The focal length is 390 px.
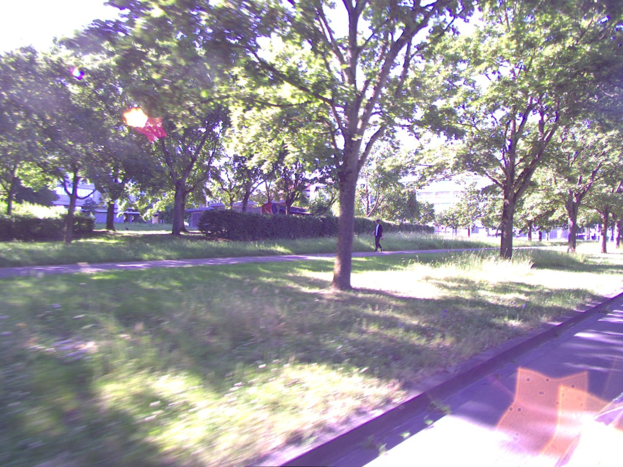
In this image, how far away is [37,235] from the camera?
897 inches

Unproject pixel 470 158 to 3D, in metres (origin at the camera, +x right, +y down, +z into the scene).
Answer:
(4.60, -2.10, 11.45)

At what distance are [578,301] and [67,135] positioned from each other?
1743cm

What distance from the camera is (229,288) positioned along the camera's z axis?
7.89 metres

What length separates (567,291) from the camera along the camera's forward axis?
882cm

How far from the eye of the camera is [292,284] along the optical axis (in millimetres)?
8841

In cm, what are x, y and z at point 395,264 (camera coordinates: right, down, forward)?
(297, 106, 1390)

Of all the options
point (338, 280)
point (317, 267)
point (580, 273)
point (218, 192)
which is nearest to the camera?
point (338, 280)

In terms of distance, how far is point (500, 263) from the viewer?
13686mm

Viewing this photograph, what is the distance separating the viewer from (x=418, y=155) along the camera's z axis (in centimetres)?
1576

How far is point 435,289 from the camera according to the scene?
841 centimetres

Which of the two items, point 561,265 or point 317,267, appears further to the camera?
point 561,265

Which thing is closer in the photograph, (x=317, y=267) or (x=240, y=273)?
(x=240, y=273)

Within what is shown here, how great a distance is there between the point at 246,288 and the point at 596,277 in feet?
33.3

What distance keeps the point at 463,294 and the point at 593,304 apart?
2313 mm

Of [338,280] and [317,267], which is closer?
[338,280]

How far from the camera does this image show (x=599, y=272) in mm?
12972

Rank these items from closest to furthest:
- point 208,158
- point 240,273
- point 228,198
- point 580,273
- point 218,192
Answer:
point 240,273 → point 580,273 → point 208,158 → point 228,198 → point 218,192

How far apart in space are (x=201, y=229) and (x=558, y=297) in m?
18.8

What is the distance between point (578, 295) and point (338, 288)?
15.5ft

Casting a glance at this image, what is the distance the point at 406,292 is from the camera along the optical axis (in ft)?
26.7

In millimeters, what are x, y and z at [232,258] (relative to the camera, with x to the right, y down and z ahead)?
(-2890, 889, 13984)

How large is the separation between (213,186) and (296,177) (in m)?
7.67
